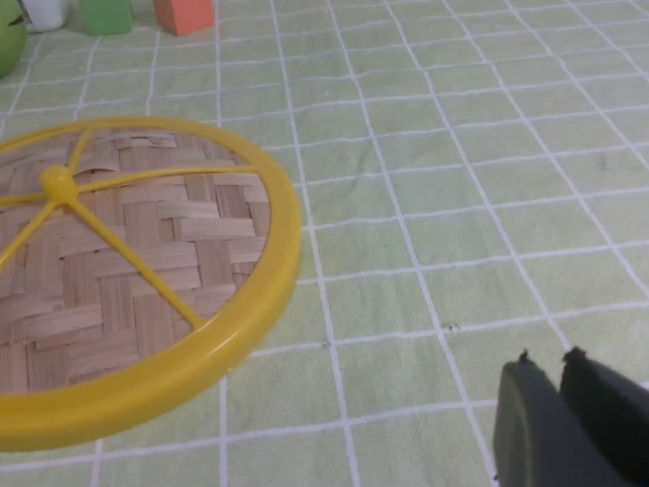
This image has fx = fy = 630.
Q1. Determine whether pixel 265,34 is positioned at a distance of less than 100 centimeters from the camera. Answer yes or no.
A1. Yes

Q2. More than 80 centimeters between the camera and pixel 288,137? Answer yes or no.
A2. No

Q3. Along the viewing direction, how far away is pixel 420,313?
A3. From the lens, pixel 420,313 is about 28.5 centimeters away.

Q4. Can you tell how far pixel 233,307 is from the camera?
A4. The z-distance from the camera to pixel 233,307 is 26.2 centimeters.

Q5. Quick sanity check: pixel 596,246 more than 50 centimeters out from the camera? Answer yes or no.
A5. No

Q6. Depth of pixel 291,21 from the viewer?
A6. The range from the camera to pixel 291,21 is 51.5 centimeters.

